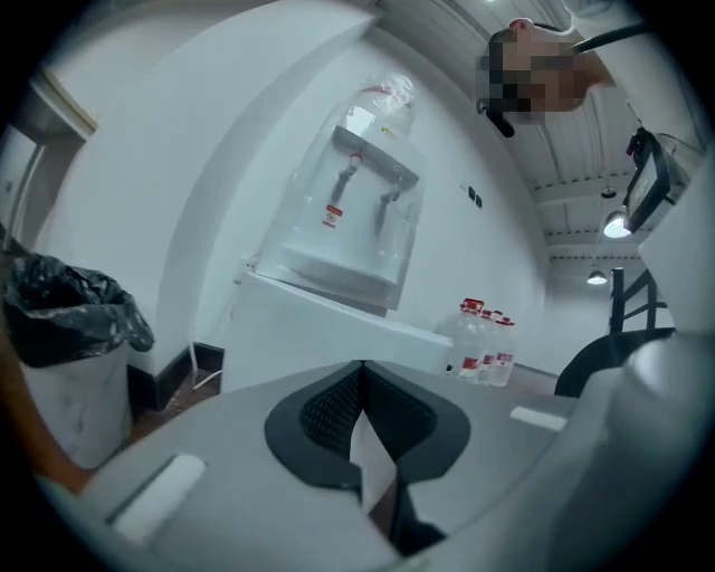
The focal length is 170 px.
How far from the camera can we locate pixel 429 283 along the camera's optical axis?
0.87m

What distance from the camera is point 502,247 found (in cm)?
130.2

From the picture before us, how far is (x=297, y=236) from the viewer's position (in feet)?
0.95

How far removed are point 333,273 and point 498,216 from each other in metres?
1.82

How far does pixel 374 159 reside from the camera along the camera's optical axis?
336mm

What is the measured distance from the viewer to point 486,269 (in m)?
1.16

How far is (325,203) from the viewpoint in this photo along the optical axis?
0.32 meters

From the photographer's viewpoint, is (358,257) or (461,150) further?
(461,150)

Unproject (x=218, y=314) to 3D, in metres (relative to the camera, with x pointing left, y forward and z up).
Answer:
(0.469, 0.466, -0.103)

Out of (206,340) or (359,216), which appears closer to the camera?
(359,216)

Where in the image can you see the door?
[334, 336]

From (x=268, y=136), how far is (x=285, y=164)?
15.3 cm

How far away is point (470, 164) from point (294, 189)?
1.57m

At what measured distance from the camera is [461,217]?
3.280 feet

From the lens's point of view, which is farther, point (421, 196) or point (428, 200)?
point (428, 200)

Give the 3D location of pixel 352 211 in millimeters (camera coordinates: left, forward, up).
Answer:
(13, 342, 154)

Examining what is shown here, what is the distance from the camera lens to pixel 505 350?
0.96 m

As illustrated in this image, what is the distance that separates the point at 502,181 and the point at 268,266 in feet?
7.75
